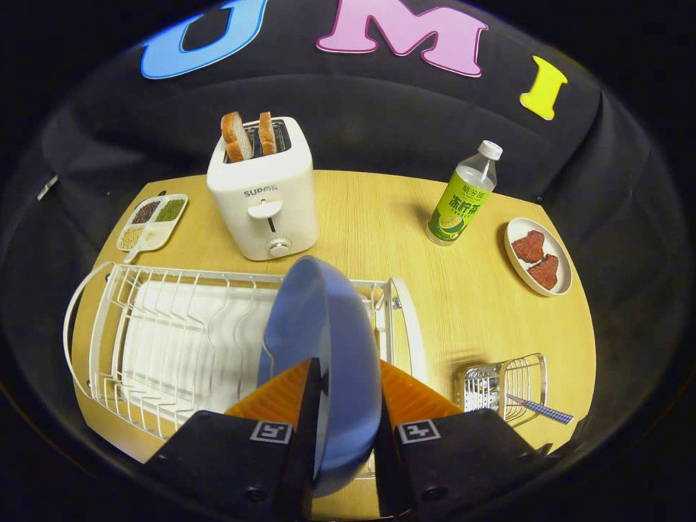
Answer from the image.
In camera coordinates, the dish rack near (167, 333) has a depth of 9.3 in.
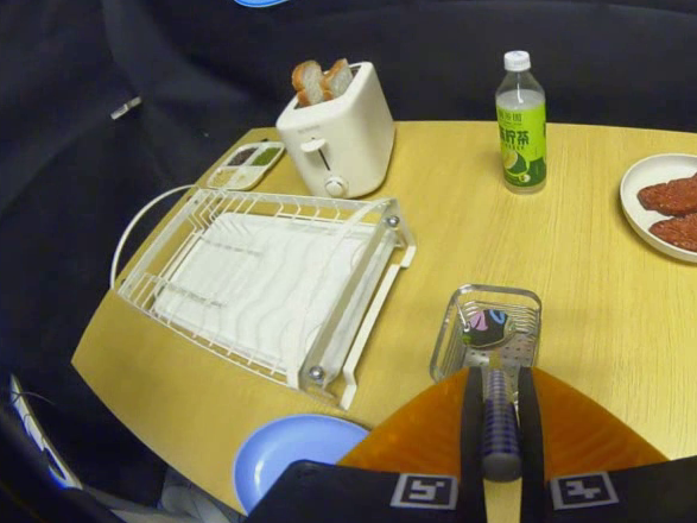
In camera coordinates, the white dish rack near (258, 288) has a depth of 19.8 in.
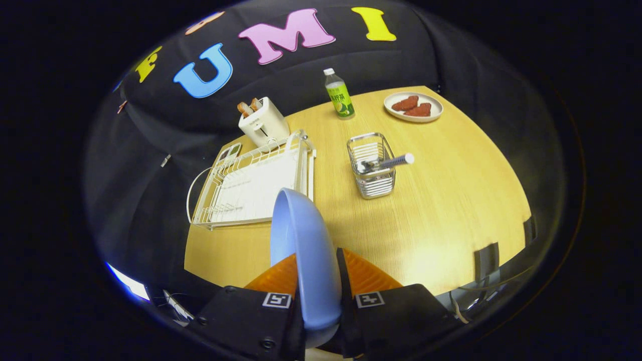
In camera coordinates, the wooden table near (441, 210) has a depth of 9.6 in.
